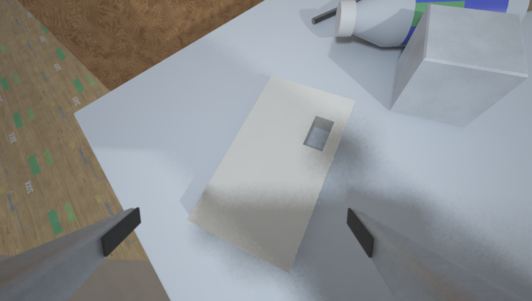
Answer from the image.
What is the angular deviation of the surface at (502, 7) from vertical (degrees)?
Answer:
about 47°
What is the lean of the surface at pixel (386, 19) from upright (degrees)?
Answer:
about 29°
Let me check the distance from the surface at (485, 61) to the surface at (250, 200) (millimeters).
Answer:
about 174 mm
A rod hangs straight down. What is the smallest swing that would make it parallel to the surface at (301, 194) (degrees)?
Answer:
about 90°
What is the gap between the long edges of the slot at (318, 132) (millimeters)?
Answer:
about 15 mm
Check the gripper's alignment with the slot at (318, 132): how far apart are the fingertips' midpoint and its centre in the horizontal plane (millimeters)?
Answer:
about 85 mm
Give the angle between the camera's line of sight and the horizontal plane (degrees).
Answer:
about 64°
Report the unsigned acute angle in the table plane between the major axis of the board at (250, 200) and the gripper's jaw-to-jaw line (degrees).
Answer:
about 65°
